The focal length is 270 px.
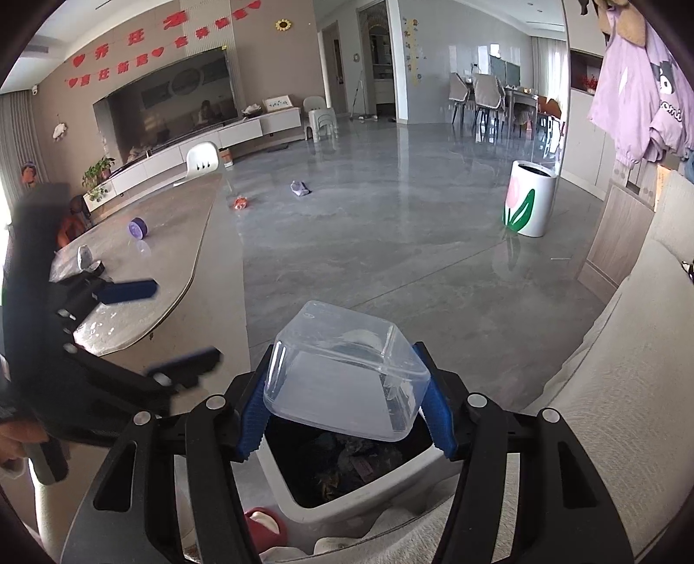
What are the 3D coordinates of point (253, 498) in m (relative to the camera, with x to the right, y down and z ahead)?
(-0.202, 0.462, 0.413)

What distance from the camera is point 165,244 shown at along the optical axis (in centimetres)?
38.0

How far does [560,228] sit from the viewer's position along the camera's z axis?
1051mm

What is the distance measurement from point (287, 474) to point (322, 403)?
0.804ft

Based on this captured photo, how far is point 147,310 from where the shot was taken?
0.26 meters

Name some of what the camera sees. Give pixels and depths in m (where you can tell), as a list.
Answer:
- bin (304,498): 0.225 m
- clear plastic container (347,372)

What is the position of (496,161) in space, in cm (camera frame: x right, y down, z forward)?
(132.5, -110.2, 190.8)

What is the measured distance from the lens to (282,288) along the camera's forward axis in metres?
0.90

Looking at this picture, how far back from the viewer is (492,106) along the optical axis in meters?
2.48

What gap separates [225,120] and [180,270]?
9.575 ft

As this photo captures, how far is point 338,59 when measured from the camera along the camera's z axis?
3457mm

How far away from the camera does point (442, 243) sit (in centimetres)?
101.7

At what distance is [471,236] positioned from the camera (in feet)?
3.41

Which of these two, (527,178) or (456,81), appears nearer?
(527,178)

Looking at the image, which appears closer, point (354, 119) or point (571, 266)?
point (571, 266)

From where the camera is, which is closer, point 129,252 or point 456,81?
point 129,252

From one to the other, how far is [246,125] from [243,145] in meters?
0.28

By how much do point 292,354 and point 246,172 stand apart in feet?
8.03
